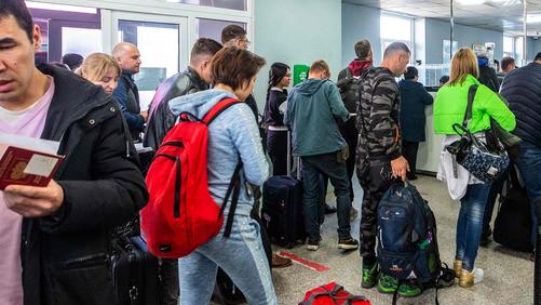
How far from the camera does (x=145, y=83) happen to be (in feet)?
17.0

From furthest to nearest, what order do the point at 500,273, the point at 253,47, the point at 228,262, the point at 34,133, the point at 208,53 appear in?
the point at 253,47, the point at 500,273, the point at 208,53, the point at 228,262, the point at 34,133

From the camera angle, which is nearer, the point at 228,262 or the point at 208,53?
the point at 228,262

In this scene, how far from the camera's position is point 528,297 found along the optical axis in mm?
2944

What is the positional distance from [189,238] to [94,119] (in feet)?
2.37

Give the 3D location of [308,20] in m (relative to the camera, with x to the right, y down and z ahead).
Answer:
(0.51, -1.79, 6.82)

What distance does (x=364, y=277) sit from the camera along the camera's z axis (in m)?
3.16

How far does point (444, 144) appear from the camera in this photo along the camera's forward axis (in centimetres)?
316

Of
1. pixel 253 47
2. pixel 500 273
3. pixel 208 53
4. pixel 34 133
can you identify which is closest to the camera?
pixel 34 133

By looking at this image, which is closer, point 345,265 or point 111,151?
point 111,151

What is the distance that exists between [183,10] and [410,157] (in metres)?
3.20

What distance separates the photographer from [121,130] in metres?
1.14

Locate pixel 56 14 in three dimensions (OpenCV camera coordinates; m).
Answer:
(-1.94, -1.25, 4.54)

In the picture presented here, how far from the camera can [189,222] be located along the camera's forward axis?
167cm

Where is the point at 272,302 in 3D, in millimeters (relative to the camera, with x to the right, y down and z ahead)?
(8, 572, 1884)

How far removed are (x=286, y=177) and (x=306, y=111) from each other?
1.98ft

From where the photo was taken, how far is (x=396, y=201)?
2.80 metres

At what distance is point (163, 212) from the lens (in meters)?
1.67

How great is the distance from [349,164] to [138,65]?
7.56 ft

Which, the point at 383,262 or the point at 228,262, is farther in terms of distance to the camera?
the point at 383,262

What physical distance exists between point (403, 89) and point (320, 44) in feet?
4.71

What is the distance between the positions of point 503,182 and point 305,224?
5.19ft

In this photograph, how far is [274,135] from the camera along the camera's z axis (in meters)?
5.16
